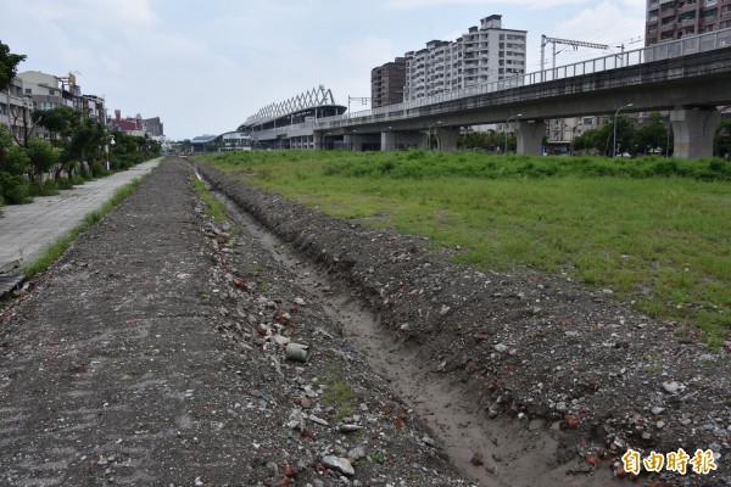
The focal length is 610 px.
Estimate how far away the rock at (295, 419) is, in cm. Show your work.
Edges: (295, 408), (295, 430)
Real span ≈ 23.3 cm
Apparent span = 430 - 408 = 22 px
Distance from the camera = focal length × real span / apparent span = 610 × 23.3 / 22 = 646.0 cm
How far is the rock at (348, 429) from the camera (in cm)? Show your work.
Edges: (337, 428), (363, 428)
Real span ≈ 29.1 cm
Apparent span = 363 - 337 = 26 px
Distance from the camera = focal length × real span / apparent span = 610 × 29.1 / 26 = 682.7 cm
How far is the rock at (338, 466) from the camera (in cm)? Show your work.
Edges: (322, 457), (355, 471)
Real span ≈ 34.8 cm
Apparent span = √((355 - 322)² + (471 - 457)²) = 36 px
Distance from the camera = focal length × real span / apparent span = 610 × 34.8 / 36 = 589.7 cm
